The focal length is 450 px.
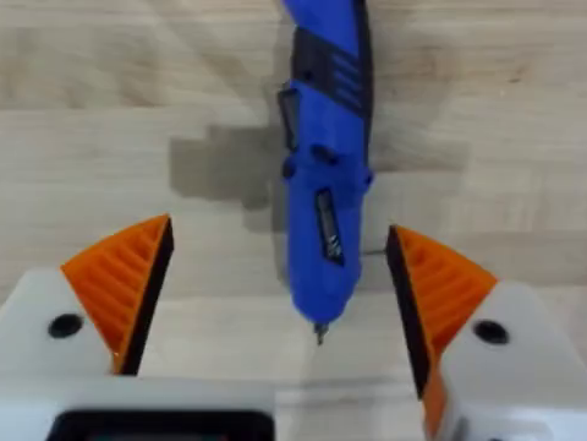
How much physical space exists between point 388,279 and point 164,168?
0.179m

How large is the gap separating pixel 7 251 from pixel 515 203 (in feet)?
1.162

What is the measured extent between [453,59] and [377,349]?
0.217 meters

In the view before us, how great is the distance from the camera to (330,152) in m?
0.255

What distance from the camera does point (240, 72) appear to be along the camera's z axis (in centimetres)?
27.2

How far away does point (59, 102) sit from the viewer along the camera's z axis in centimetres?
26.7

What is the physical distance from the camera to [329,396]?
0.371 metres

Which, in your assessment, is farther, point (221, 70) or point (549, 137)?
point (549, 137)

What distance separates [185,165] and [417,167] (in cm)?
15.4

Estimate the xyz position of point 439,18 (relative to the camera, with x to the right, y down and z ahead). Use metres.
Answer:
(0.087, -0.121, 0.272)

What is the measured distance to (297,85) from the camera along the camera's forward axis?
0.249m

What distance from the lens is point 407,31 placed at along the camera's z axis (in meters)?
0.273

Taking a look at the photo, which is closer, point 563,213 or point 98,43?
point 98,43

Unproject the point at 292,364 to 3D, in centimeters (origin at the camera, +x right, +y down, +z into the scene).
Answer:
(-0.1, 11.4, 35.6)

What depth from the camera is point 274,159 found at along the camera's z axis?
29.3 centimetres

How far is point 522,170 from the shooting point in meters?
0.312

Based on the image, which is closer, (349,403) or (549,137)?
(549,137)

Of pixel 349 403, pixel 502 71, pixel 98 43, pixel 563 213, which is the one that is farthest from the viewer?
pixel 349 403

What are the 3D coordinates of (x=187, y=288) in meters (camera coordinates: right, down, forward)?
(-0.077, 0.049, 0.322)

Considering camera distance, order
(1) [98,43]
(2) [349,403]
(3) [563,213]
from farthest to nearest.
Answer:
(2) [349,403] → (3) [563,213] → (1) [98,43]

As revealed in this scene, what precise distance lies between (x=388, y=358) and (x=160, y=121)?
248 millimetres

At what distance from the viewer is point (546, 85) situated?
292 mm

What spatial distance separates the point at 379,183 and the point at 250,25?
13.1cm
